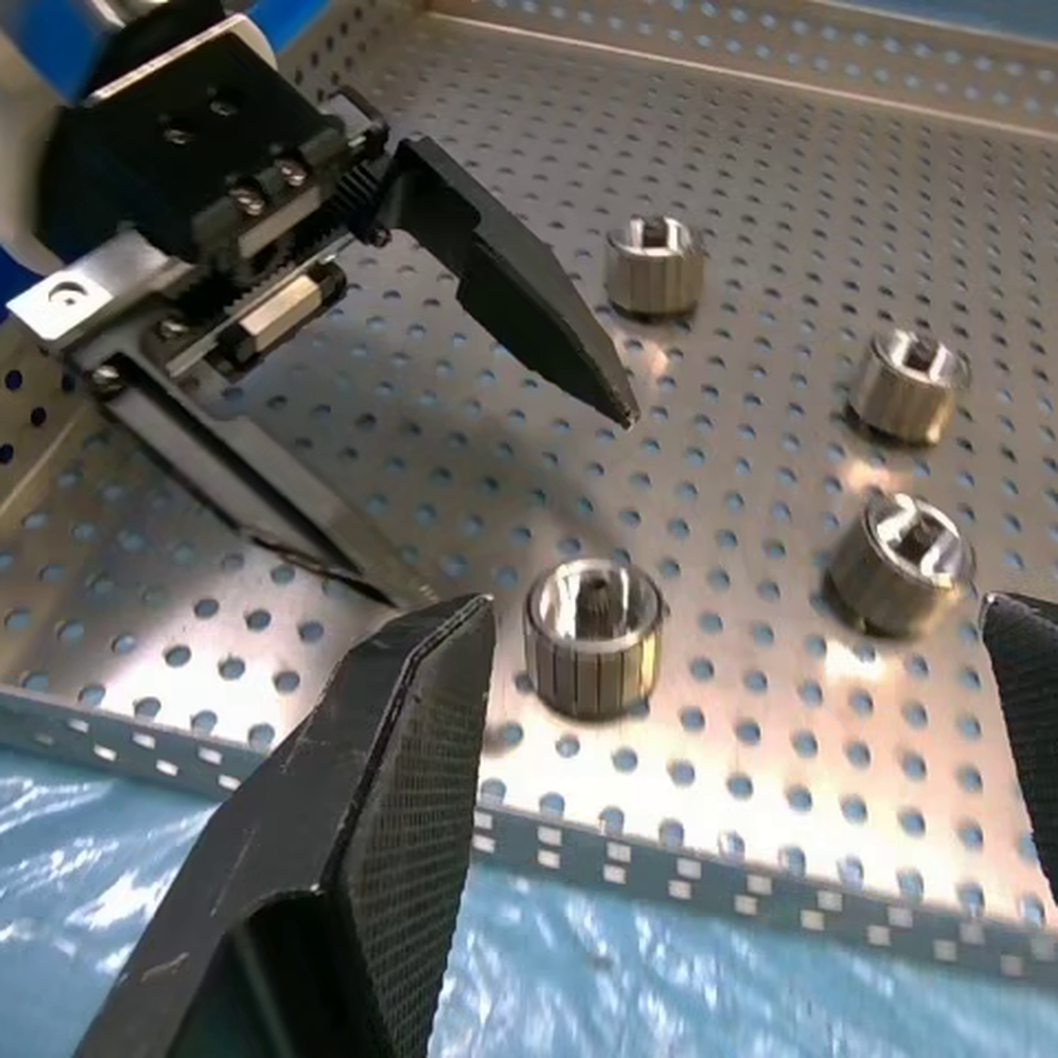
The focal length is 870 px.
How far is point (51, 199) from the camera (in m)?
0.159
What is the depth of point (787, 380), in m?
0.307
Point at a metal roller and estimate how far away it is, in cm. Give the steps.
Location: (596, 607)
Edges: (594, 558), (594, 719)
Apparent size = 719 − 558 = 161 px
True size ≈ 4.1 cm
Distance from the camera = focal length × true size ÷ apparent size = 870 × 4.1 ÷ 161 = 22.2 cm
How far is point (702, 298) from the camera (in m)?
0.328
